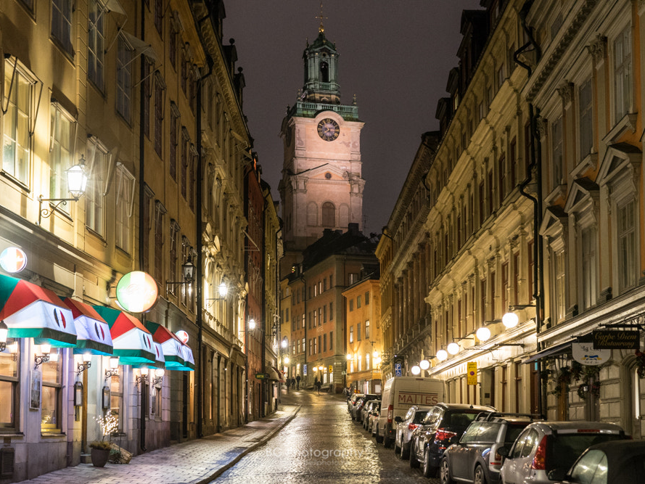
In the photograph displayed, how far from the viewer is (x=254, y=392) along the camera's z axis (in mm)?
60409

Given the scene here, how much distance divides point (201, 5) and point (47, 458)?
21380mm

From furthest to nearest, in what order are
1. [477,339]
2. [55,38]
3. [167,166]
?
[477,339]
[167,166]
[55,38]

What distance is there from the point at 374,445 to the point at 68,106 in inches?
725

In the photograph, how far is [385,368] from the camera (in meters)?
79.3

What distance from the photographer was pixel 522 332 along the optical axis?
30.3 m

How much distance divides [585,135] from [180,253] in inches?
562

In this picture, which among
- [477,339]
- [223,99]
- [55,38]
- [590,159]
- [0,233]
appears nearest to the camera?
[0,233]

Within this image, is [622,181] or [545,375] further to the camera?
[545,375]

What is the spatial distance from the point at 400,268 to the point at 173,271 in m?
37.4

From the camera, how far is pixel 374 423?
40.0m

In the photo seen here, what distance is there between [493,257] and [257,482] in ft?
59.5

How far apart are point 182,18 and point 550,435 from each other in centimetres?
2428

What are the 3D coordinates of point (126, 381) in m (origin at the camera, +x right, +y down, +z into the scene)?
(-4.80, 3.41, 24.89)

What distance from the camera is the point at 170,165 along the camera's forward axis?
103 ft

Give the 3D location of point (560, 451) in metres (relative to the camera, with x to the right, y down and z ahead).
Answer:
(3.05, 2.69, 13.09)

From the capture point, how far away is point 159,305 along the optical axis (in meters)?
28.3

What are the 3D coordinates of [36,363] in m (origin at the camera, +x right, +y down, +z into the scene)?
(-5.04, 2.13, 17.88)

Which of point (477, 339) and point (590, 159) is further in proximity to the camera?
point (477, 339)

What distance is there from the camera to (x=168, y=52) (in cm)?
3134

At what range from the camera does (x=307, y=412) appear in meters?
68.5

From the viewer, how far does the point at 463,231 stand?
140 feet

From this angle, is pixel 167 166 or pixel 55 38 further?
pixel 167 166
